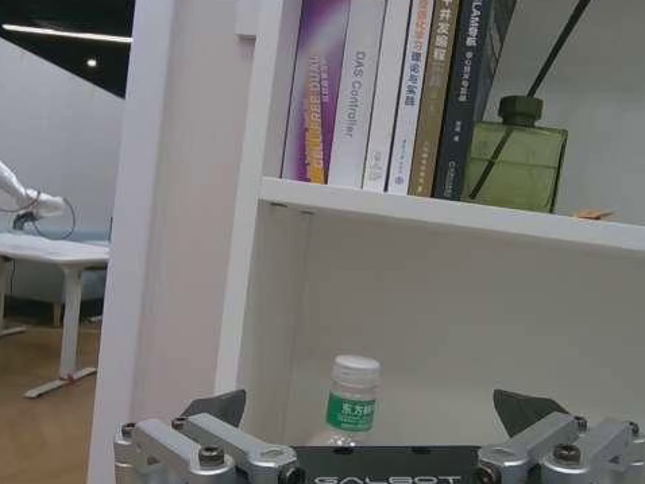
<question>The spot at pixel (259, 124) and the spot at pixel (520, 42): distance? Answer in cm. Tell me briefly.</question>
<answer>About 36.8 cm apart.</answer>
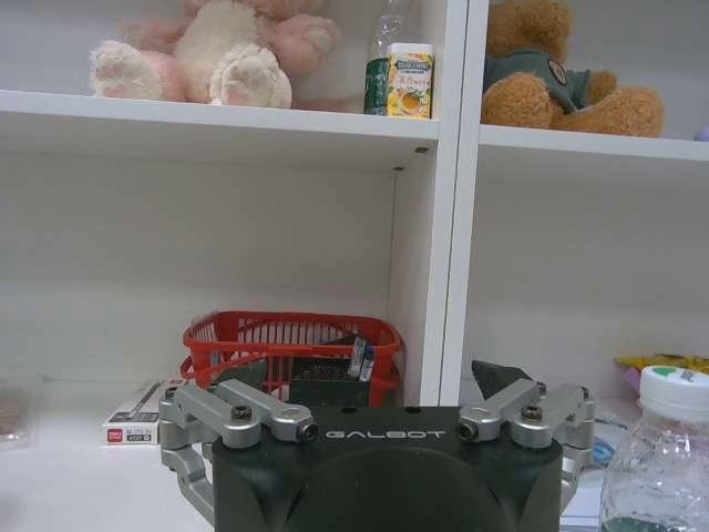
<question>The spot at pixel (52, 448) and the spot at pixel (181, 104): distance? Answer in cm. Tell me briefly.</question>
<answer>About 37.1 cm apart.</answer>
